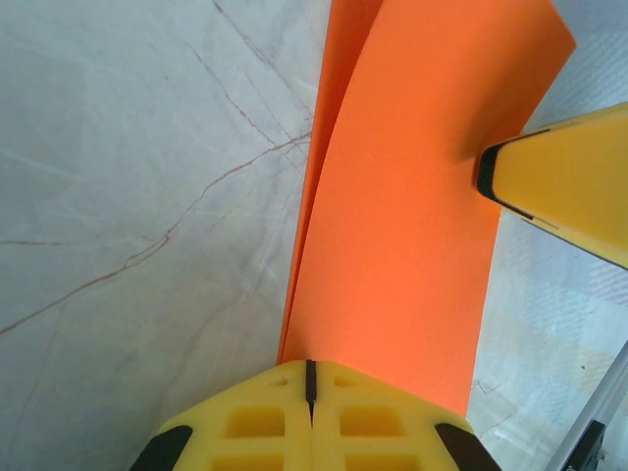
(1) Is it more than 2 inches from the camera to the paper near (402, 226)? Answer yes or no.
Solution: yes
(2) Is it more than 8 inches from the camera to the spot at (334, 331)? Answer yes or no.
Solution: no
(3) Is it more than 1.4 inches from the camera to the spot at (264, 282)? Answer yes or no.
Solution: yes
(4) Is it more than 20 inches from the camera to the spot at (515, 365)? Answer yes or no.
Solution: no
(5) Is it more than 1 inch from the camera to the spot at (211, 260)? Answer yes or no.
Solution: yes
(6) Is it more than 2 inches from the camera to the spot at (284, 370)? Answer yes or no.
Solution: yes
